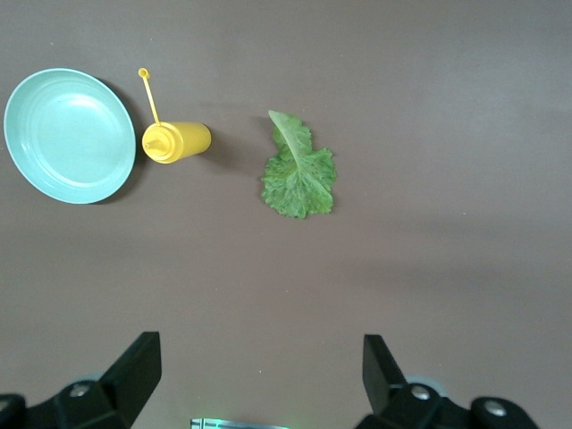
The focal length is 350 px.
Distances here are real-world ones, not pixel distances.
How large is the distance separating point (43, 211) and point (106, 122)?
19.3cm

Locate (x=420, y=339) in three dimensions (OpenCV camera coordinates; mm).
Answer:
(232, 216, 604)

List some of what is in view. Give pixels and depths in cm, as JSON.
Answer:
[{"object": "bottle", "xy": [177, 141], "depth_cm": 39.8}, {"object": "lettuce leaf", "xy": [298, 172], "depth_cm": 51.7}]

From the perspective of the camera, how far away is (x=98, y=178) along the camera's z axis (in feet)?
1.79

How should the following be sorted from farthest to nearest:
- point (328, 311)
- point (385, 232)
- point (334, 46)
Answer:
point (328, 311), point (385, 232), point (334, 46)

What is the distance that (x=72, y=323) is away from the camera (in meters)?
0.62

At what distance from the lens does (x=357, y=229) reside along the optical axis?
1.833 feet

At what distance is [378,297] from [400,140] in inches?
10.26

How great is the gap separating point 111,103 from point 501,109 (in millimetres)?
579

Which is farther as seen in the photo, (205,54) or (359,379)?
(359,379)

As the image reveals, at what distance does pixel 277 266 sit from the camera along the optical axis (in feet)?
1.90

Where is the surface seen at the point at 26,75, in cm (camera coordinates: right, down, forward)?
(-39.6, -21.3, 51.8)

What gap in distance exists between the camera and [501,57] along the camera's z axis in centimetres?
48.9

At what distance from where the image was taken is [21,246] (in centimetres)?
58.8

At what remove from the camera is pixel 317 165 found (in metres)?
0.53

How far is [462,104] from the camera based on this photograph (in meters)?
0.51

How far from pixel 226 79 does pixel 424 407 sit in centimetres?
50.3

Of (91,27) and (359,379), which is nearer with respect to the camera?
(91,27)
